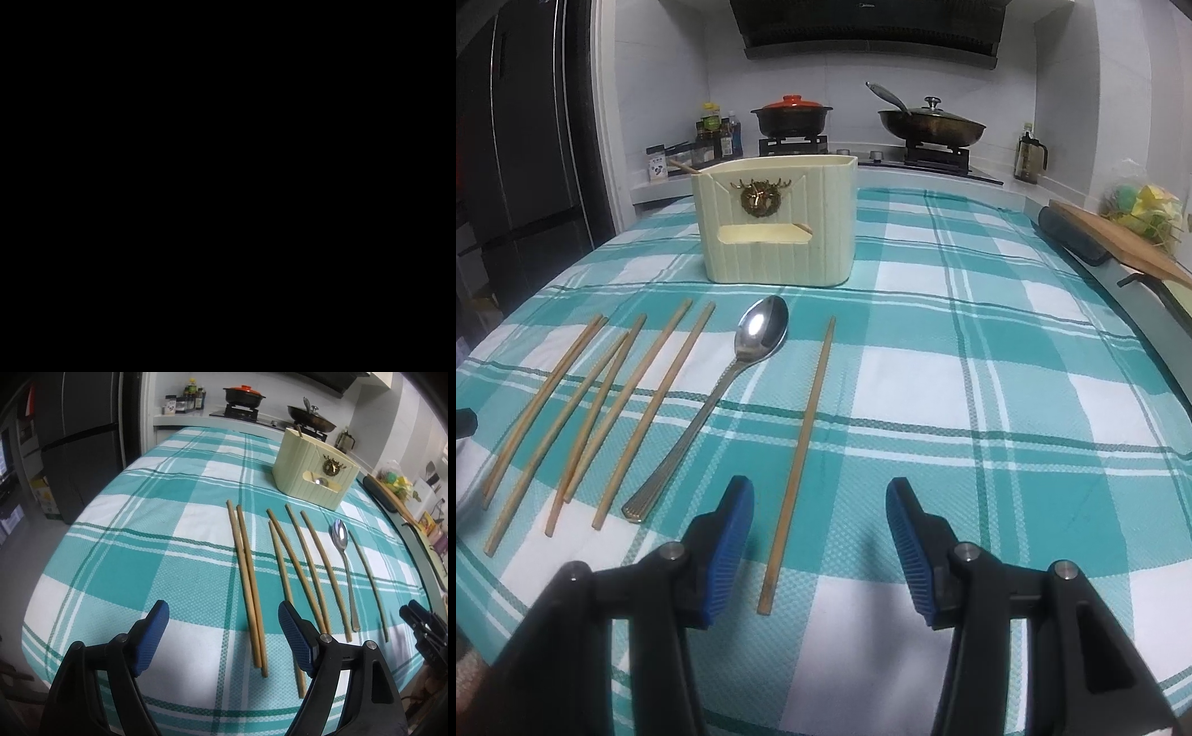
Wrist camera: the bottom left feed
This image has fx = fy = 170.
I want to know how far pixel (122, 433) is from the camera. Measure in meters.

0.552 meters or so.

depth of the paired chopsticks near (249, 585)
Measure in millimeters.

About 179 millimeters.

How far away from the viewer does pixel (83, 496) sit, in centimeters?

It's about 84.5 centimeters away.

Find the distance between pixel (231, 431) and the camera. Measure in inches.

Depth: 23.6 inches.

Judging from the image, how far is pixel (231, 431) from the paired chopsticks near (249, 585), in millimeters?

approx 706 millimeters

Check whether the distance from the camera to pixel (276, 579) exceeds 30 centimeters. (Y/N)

N

